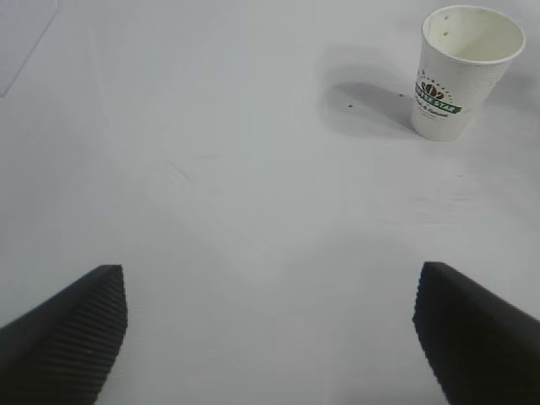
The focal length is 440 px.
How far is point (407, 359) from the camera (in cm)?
33.8
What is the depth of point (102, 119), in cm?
49.4
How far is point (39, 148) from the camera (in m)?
0.472
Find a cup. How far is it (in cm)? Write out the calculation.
Location: (471, 42)
Edge pixels: (421, 45), (488, 93)
Apparent size = √((488 - 421)² + (93 - 45)²) = 82 px
Physical size ≈ 7.7 cm
Depth = focal length × physical size / apparent size = 440 × 7.7 / 82 = 41.3 cm
